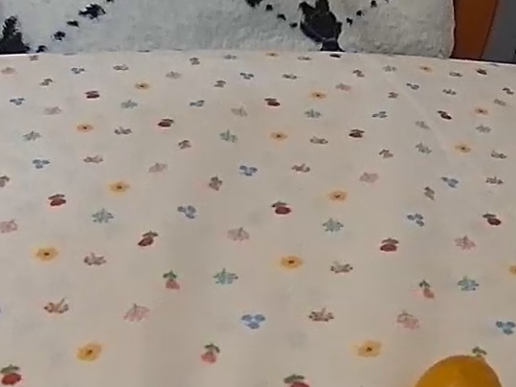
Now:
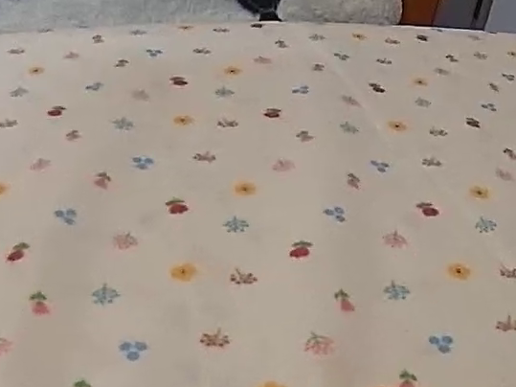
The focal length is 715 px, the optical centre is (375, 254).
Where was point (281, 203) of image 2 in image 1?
[369, 209]
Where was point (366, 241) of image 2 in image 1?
[441, 243]
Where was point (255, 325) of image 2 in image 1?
[353, 304]
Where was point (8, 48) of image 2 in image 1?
[113, 64]
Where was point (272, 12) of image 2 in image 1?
[333, 42]
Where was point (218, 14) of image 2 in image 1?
[284, 42]
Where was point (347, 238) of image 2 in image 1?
[426, 239]
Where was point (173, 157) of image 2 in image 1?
[274, 167]
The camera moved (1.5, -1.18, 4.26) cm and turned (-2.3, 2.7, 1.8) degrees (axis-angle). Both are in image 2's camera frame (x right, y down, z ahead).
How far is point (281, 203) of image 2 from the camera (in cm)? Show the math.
Match in image 1: (369, 209)
Lens distortion: small
Corrected for the turn = (369, 209) rotated by (2.3, -2.7, -1.8) degrees = (333, 181)
Parallax in x = 333 − 281 = 52 px
Pixels from centre = 333 − 375 = -42 px
Depth = (focal length × move right − pixels from centre × move ahead) / parallax = (715 × 1.5 − (-42) × 4.26) / 52 = (1072.5 − (-178.92)) / 52 = 1251.42 / 52 = 24.1 cm
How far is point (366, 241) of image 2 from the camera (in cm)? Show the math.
Match in image 1: (441, 243)
Lens distortion: small
Corrected for the turn = (441, 243) rotated by (2.3, -2.7, -1.8) degrees = (406, 213)
Parallax in x = 406 − 366 = 40 px
Pixels from centre = 406 − 375 = 31 px
Depth = (focal length × move right − pixels from centre × move ahead) / parallax = (715 × 1.5 − 31 × 4.26) / 40 = (1072.5 − 132.06) / 40 = 940.44 / 40 = 23.5 cm
